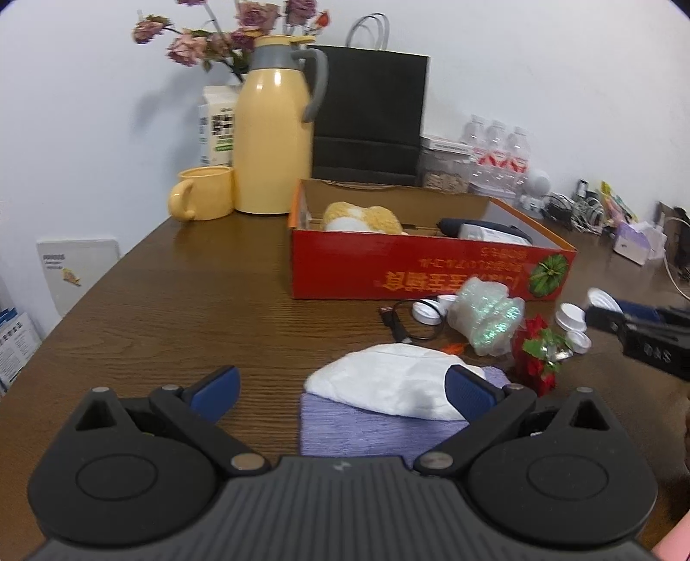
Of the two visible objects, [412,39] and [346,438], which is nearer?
[346,438]

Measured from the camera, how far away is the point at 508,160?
67.9cm

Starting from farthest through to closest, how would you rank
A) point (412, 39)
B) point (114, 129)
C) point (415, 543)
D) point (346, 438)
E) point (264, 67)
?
point (114, 129) > point (412, 39) > point (264, 67) > point (346, 438) > point (415, 543)

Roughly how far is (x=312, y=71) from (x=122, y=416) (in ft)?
2.16

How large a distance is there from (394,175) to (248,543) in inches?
26.38

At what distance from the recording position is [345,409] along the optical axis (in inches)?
7.10

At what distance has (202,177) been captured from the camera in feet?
1.48

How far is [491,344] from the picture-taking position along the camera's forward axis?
23.1 centimetres

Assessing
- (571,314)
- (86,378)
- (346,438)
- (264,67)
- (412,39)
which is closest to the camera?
(346,438)

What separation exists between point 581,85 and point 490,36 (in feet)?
1.07

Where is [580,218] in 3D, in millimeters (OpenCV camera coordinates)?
(674, -198, 719)

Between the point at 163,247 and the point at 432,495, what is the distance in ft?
1.47

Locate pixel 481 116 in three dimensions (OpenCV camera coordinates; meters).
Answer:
(0.346, -0.430, 0.671)

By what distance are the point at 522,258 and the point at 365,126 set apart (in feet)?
1.43

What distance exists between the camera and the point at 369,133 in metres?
0.59

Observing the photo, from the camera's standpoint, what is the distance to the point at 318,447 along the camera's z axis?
0.15m

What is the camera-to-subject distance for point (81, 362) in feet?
0.65

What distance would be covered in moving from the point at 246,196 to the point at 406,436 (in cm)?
46.2

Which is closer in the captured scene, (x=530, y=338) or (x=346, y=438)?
(x=346, y=438)

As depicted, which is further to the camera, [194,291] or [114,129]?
[114,129]

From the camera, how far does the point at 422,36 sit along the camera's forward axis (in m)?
0.57

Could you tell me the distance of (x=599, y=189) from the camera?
2.442ft

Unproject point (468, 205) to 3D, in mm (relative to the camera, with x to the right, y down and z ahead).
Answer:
(210, -139, 503)
